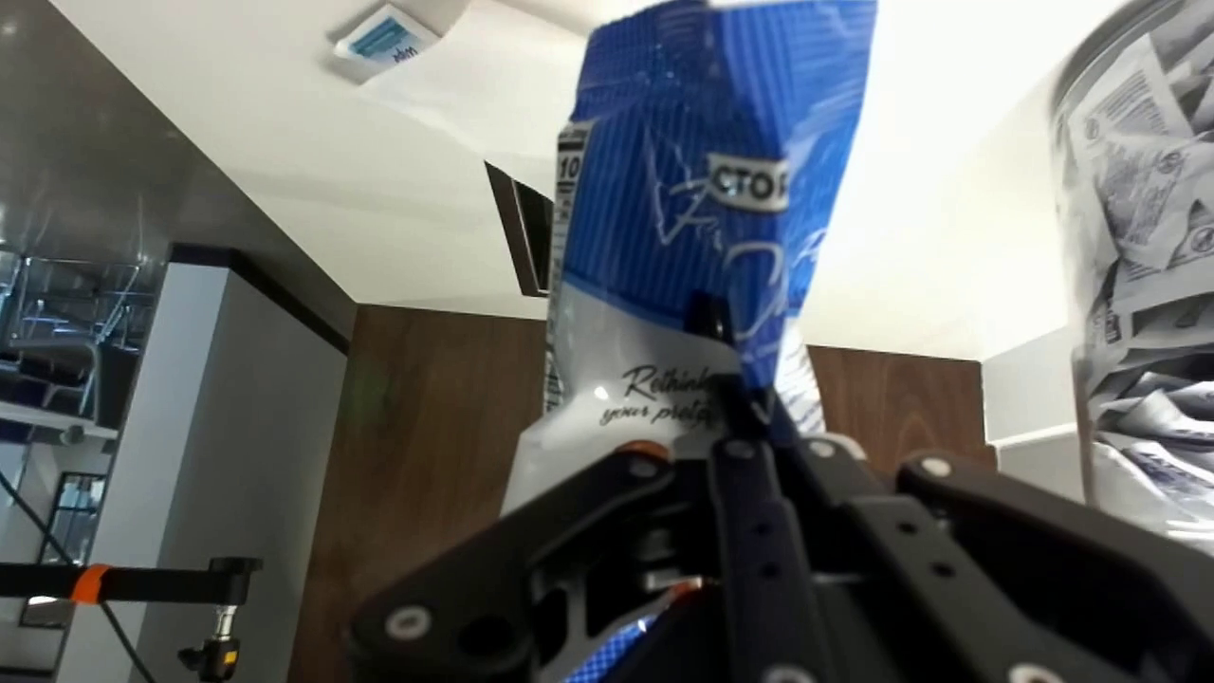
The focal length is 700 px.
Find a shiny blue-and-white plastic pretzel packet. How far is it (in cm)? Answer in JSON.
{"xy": [706, 138], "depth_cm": 13.0}
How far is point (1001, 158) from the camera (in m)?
0.42
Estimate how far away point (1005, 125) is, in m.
0.39
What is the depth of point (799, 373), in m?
0.15
